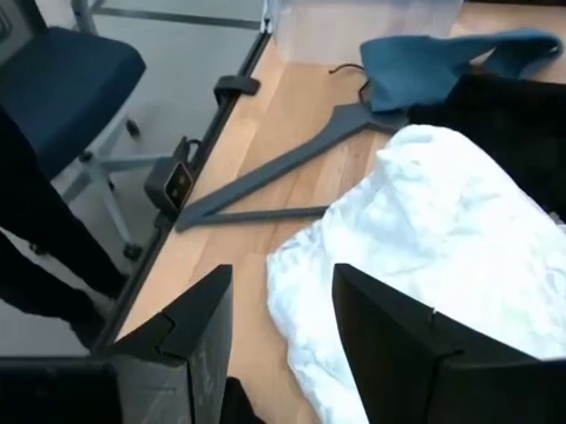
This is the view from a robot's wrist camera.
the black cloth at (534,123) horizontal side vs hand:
right
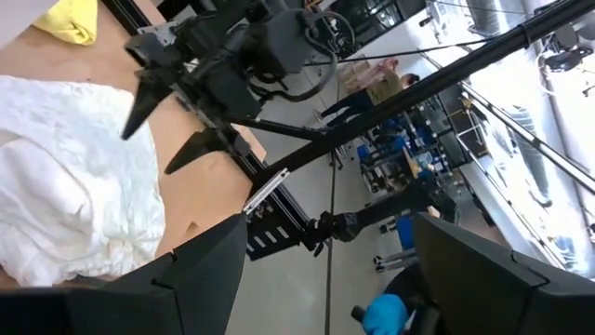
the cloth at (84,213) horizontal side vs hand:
left
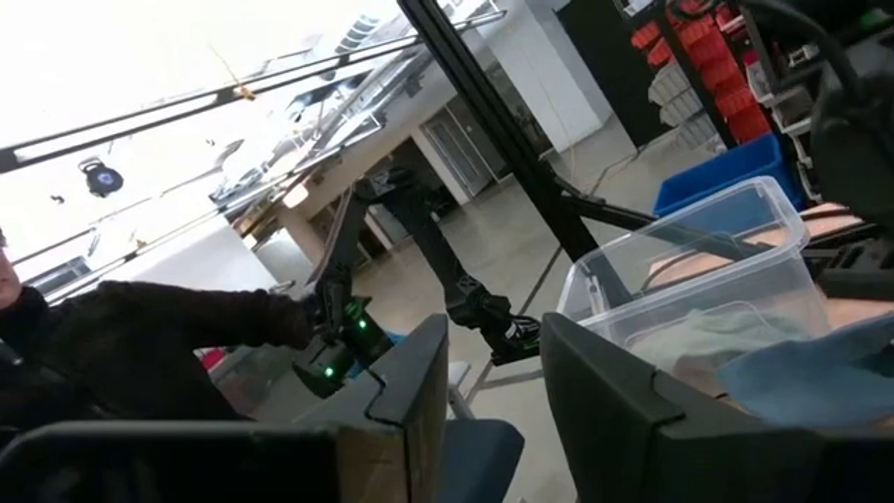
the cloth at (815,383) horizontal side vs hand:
right
